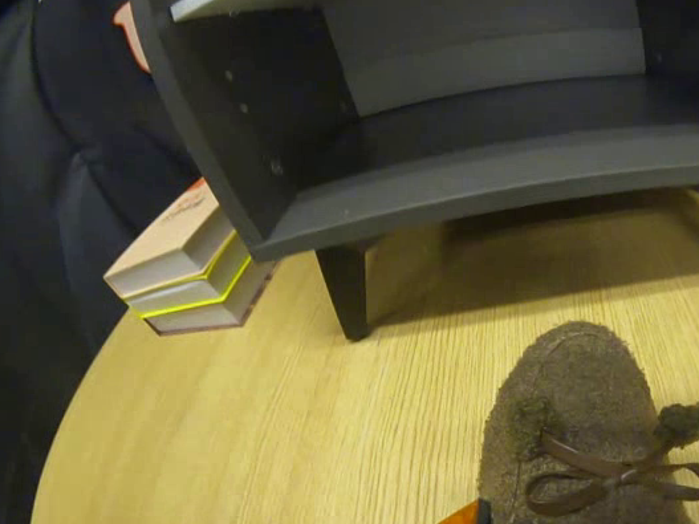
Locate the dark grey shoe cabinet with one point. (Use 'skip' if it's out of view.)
x=484, y=175
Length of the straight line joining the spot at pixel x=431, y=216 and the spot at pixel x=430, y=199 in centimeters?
0.5
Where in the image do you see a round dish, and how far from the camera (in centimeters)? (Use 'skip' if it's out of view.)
skip
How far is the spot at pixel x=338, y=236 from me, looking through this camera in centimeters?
10.6
